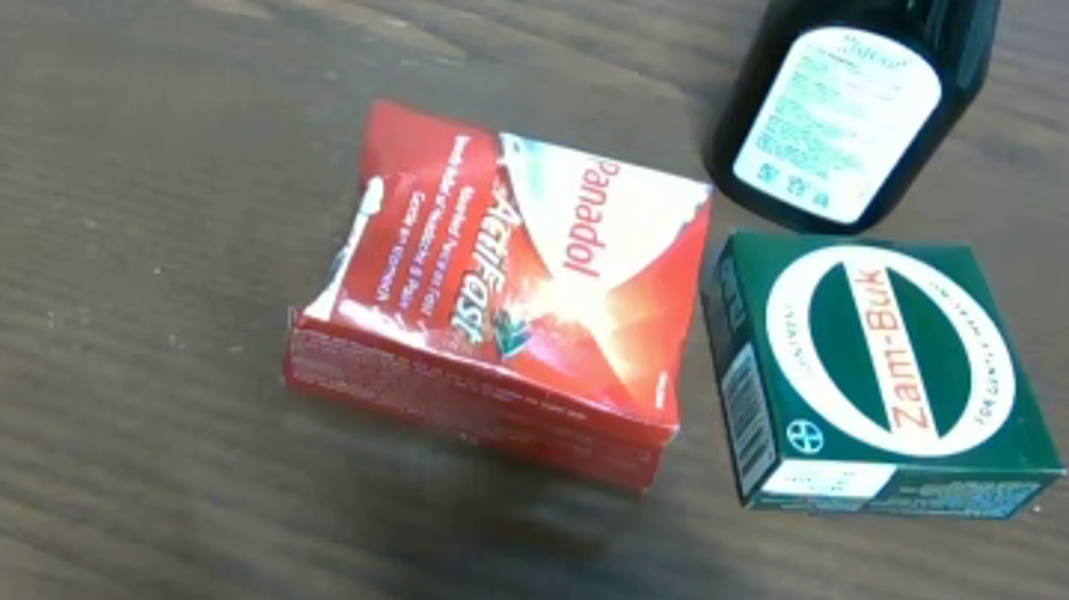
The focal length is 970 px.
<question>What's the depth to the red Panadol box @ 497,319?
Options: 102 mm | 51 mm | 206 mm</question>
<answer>206 mm</answer>
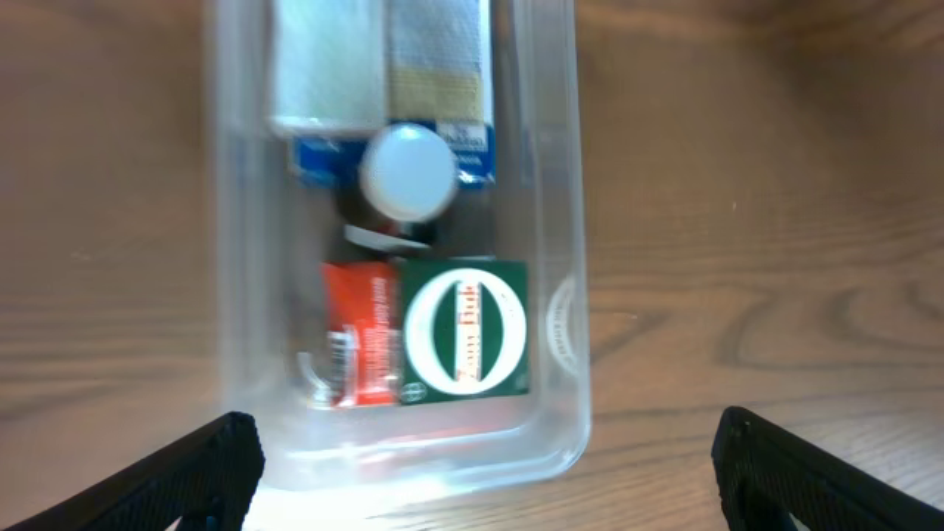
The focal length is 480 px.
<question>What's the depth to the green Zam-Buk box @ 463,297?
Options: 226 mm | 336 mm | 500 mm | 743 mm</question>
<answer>226 mm</answer>
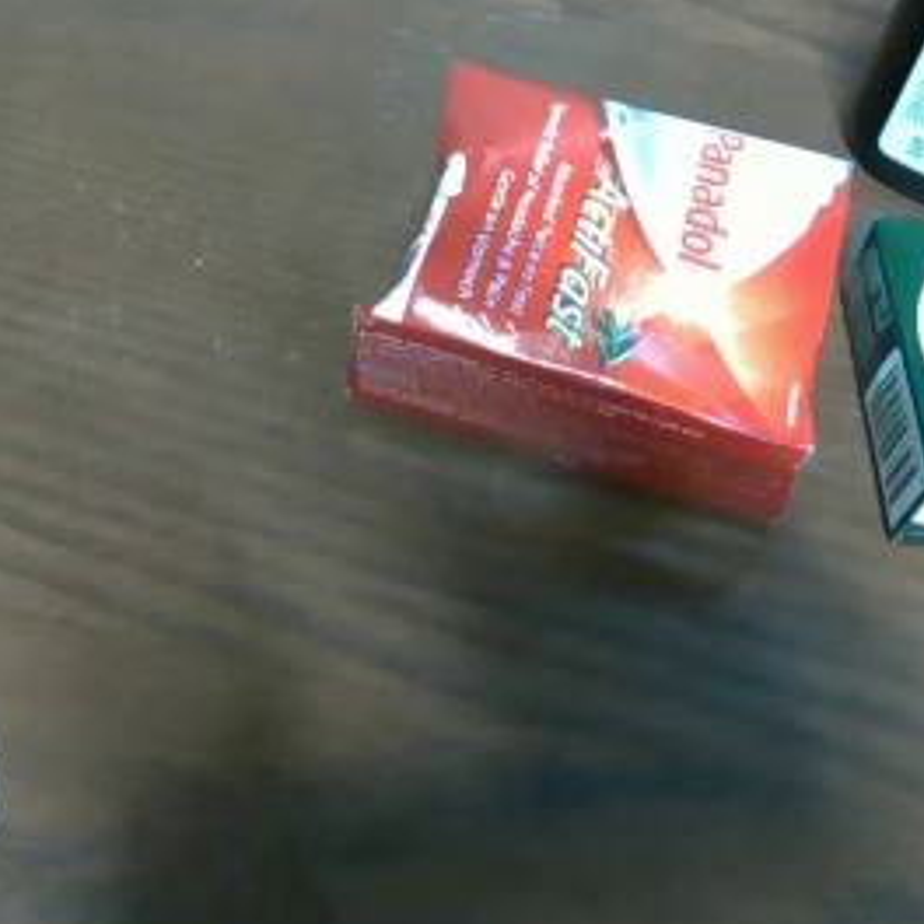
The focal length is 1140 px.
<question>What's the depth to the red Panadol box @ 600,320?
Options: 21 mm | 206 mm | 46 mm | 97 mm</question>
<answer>206 mm</answer>
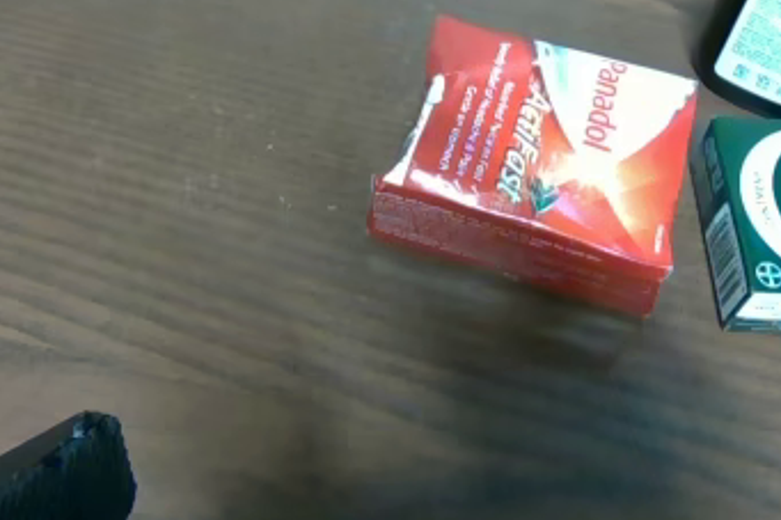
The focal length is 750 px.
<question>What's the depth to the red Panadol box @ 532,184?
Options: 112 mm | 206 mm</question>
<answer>206 mm</answer>
